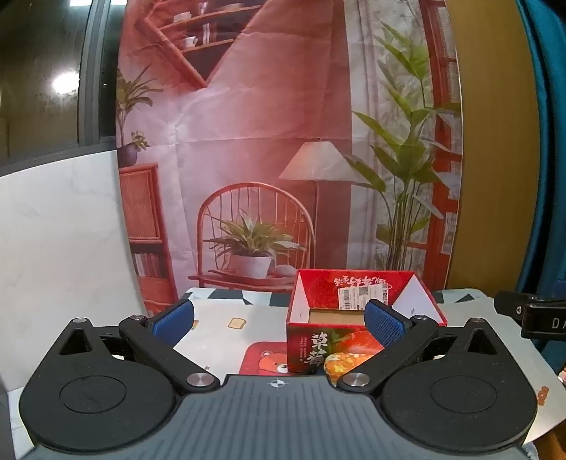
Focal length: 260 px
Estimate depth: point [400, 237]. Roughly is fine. Approximately 79 centimetres.
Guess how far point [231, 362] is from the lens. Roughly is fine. Maybe 49 centimetres.
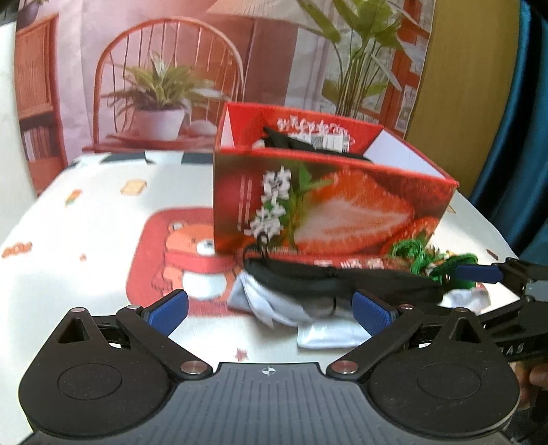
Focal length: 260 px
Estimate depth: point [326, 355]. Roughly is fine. Approximately 20 centimetres.
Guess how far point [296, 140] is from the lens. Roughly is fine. Maybe 34 centimetres.
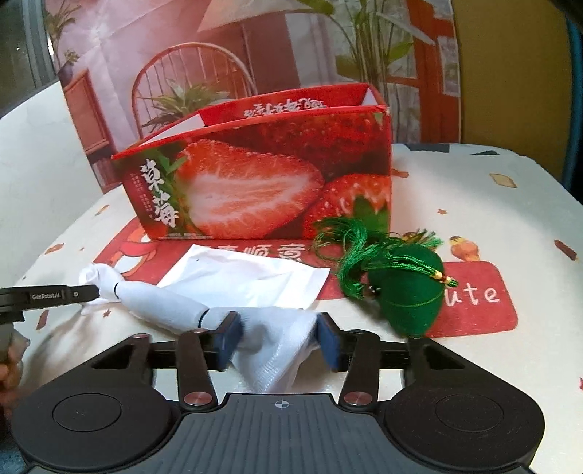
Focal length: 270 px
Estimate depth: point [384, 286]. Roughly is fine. Approximately 17 centimetres.
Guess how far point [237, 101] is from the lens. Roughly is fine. Maybe 42 centimetres.
